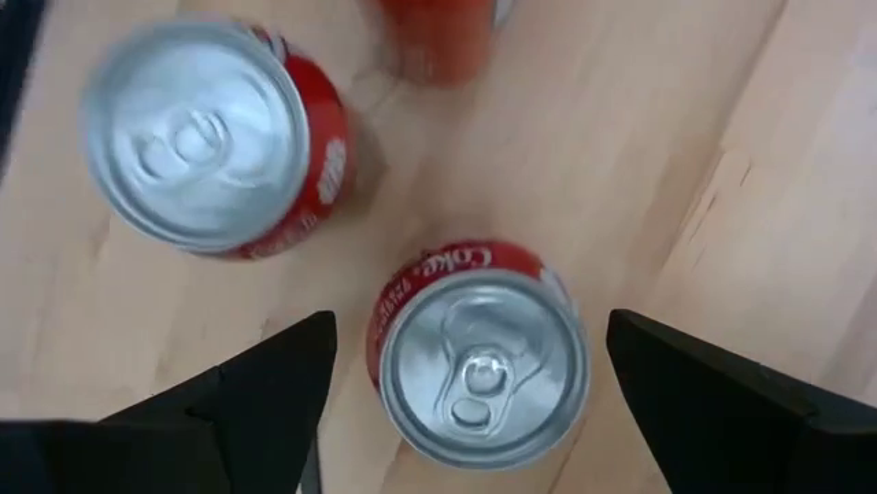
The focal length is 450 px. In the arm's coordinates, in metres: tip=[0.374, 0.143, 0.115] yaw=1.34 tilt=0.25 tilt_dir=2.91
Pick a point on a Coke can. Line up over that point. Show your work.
Coke can: pixel (440, 29)
Spot straight below the gripper: (477, 323)
Gap right in the picture ≈ -0.009 m
Gap up in the picture ≈ 0.086 m
Picture right, in the arm's axes = (cos(yaw), sin(yaw)) = (cos(1.34), sin(1.34)) = (0.229, 0.973)
Picture up, in the arm's axes = (-sin(yaw), cos(yaw)) = (-0.973, 0.229)
Move = gap right · picture right + gap up · picture up = -0.009 · (0.229, 0.973) + 0.086 · (-0.973, 0.229) = (-0.086, 0.011) m
New position = tip + move = (0.374, 0.143) + (-0.086, 0.011) = (0.288, 0.154) m
Distance to move = √((-0.086)² + 0.011²) = 0.087 m
Lined up to begin with (within 0.02 m)? 0.087 ≥ 0.02, so no
